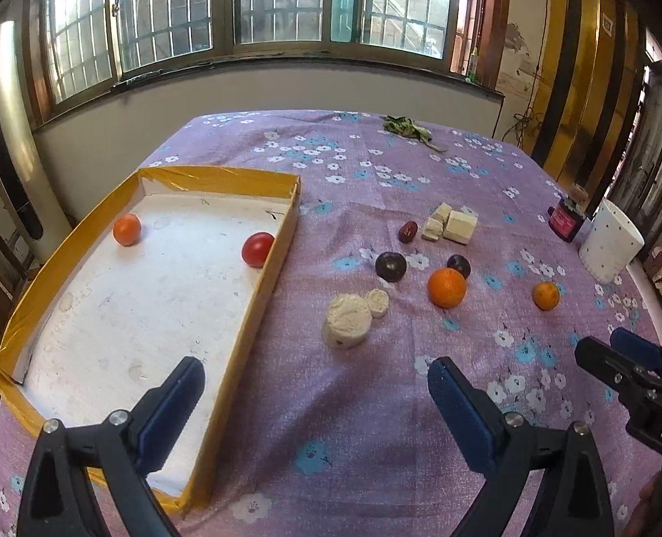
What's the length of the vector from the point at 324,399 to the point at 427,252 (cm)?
18.0 centimetres.
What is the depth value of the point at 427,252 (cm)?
27.5 centimetres.
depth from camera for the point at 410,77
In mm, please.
1020 millimetres.
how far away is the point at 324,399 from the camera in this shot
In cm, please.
16.8 centimetres.
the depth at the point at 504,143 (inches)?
24.2 inches.
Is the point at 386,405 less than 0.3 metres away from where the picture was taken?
Yep.
